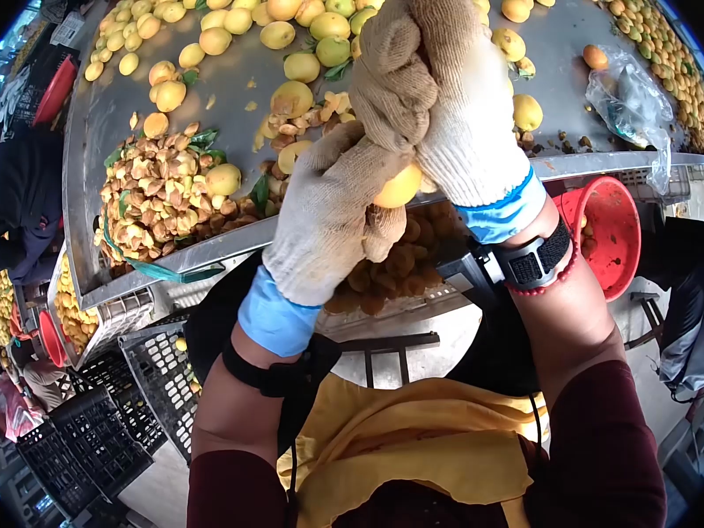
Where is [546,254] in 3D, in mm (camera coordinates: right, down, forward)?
(128, -7, 144)

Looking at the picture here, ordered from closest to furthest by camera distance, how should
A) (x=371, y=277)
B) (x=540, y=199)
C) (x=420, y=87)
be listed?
(x=420, y=87), (x=540, y=199), (x=371, y=277)

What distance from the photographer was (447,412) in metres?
0.28

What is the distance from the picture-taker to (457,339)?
72.8 cm

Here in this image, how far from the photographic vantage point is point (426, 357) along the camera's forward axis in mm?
761

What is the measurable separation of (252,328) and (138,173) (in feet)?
1.11

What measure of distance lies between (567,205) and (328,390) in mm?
660

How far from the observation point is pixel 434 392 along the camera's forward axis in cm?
31.1

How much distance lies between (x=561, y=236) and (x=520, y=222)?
0.04 meters

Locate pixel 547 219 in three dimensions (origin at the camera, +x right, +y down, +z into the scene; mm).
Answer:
(123, -29, 137)

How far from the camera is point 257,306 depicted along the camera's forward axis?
180 mm

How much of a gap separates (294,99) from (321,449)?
43.6cm

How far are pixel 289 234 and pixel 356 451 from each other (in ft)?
0.94

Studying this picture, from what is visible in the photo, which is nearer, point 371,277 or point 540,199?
point 540,199

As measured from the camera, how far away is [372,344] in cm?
73.5

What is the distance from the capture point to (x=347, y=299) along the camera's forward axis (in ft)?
1.90

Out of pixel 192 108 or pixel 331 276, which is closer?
pixel 331 276

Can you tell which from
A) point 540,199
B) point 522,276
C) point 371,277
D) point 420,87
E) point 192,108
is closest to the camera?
point 420,87

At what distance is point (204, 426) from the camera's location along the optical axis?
0.20m

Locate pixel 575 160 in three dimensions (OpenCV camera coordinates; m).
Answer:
(0.271, -0.128, 0.227)

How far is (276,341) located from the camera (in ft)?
0.62

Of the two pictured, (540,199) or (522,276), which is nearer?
(540,199)

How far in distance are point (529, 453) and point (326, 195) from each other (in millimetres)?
288
